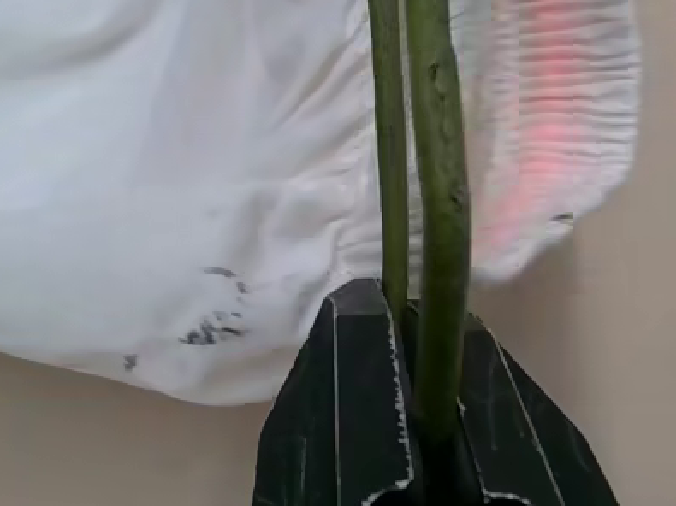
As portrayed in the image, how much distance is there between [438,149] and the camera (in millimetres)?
61

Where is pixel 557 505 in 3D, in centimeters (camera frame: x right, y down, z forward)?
(1.9, 2.2, 5.8)

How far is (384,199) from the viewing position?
0.09 metres

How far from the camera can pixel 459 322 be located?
0.07 metres

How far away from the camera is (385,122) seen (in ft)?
0.28

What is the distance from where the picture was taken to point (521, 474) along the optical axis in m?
0.06

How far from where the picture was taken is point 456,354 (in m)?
0.07

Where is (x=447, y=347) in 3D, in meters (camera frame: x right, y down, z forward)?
(0.010, 0.009, 0.065)

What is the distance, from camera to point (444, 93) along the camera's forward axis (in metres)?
0.06

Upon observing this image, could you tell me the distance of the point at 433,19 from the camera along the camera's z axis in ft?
0.20

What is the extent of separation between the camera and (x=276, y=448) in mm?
63

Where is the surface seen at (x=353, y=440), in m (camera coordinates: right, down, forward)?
(0.001, 0.017, 0.061)
